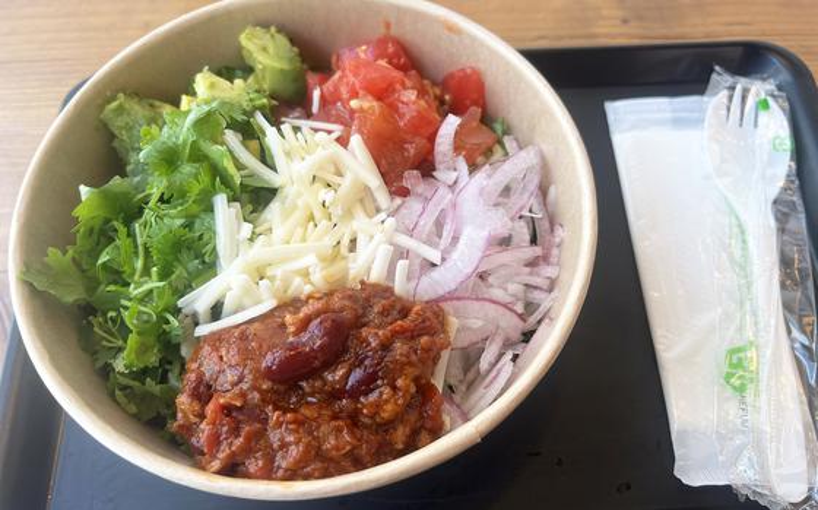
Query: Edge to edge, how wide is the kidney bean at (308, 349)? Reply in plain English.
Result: From the image, the width of the kidney bean at (308, 349) is estimated at 1 cm.
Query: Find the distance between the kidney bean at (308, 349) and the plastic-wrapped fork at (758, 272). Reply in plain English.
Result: The actual distance between the kidney bean at (308, 349) and the plastic-wrapped fork at (758, 272) is close to 15 cm.
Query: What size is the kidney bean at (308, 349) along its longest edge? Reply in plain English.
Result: Judging from the image, the kidney bean at (308, 349) is about 3 cm long.
